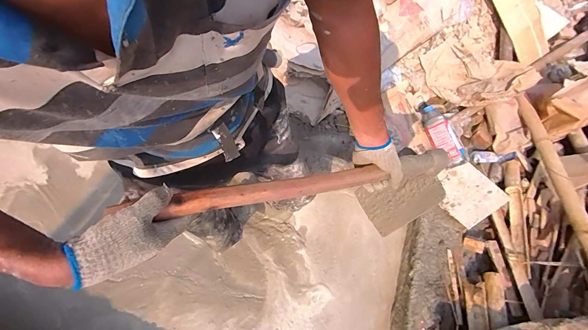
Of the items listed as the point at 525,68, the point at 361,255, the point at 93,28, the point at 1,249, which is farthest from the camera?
the point at 525,68

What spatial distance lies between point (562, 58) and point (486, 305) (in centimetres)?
130.0

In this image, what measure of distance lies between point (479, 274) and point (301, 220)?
779mm

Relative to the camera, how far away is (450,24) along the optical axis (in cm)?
150.2

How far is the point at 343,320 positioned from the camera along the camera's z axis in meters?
0.98

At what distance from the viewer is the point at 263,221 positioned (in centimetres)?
116.5

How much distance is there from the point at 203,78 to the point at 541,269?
1440 millimetres

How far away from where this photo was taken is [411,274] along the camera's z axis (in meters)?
0.95

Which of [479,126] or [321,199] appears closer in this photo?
[321,199]

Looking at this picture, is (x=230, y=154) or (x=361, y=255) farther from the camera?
(x=361, y=255)

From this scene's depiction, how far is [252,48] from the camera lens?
10.17 inches

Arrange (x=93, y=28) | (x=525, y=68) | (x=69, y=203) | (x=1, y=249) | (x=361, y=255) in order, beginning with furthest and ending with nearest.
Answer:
(x=525, y=68), (x=69, y=203), (x=361, y=255), (x=1, y=249), (x=93, y=28)

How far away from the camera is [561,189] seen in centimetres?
121.1

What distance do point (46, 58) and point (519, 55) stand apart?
1.93m

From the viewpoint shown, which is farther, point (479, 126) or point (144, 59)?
point (479, 126)

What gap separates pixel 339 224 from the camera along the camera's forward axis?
3.734 feet

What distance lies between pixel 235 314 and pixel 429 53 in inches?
61.44

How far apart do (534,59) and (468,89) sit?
394mm

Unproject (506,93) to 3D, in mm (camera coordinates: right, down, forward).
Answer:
(1032, -349, 1414)

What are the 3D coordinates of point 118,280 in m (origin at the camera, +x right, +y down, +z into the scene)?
(-0.614, 0.405, 1.013)

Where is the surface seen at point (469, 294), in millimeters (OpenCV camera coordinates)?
(686, 509, 1141)

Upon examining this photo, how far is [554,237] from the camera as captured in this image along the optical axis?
1.19 m

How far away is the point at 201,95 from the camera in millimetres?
304
